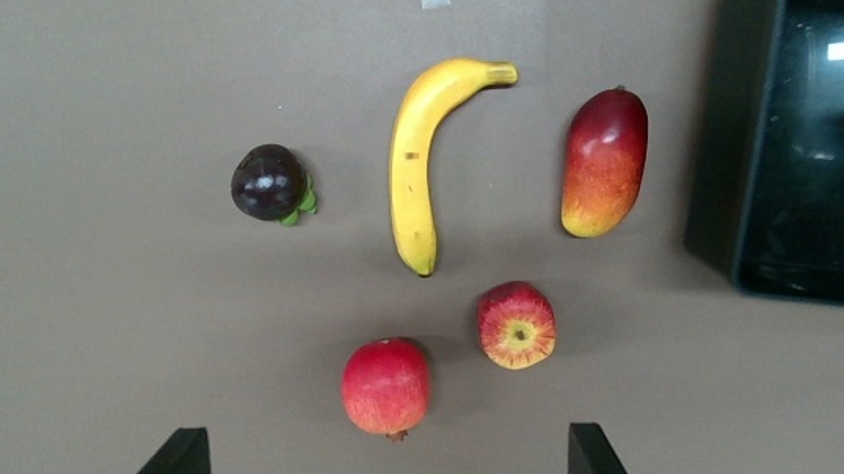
[request] How far should you strafe to line up with the banana at (449, 83)?
[reply] Right: 2.4 cm.
[request] camera view, up or down, to get the fingers pointed at the banana at (449, 83)
[reply] Up.
[request] Relative to the hand, does the apple at (515, 319) fall on the left or right?
[reply] Right.
[request] Would the hand remain short of the apple at (515, 319) following a 10 cm forward move along its axis? (Y/N)
[reply] Y.
